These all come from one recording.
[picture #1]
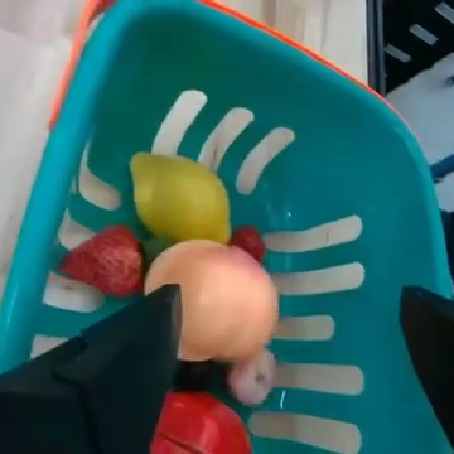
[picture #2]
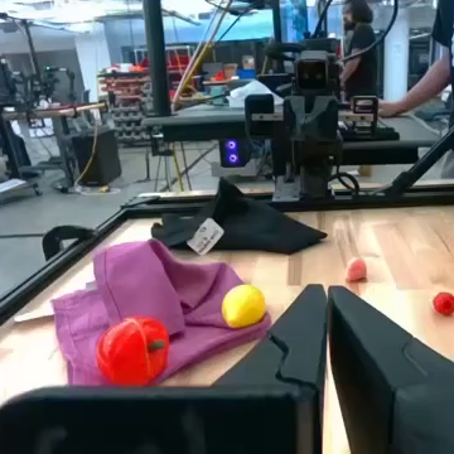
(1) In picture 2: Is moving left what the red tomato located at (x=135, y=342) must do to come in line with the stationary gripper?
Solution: No.
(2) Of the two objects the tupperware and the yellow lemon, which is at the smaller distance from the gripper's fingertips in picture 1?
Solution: yellow lemon
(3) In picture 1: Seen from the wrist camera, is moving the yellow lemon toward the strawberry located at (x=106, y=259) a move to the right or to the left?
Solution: left
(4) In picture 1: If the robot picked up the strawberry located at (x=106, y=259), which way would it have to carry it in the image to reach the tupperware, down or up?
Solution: up
